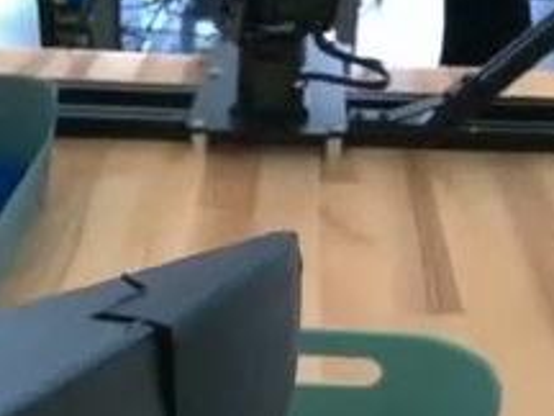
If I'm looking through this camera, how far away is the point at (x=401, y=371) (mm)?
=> 368 millimeters
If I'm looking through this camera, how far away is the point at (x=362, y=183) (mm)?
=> 643 millimeters
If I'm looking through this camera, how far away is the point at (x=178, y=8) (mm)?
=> 2845 millimeters
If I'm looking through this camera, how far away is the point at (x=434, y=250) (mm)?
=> 565 millimeters
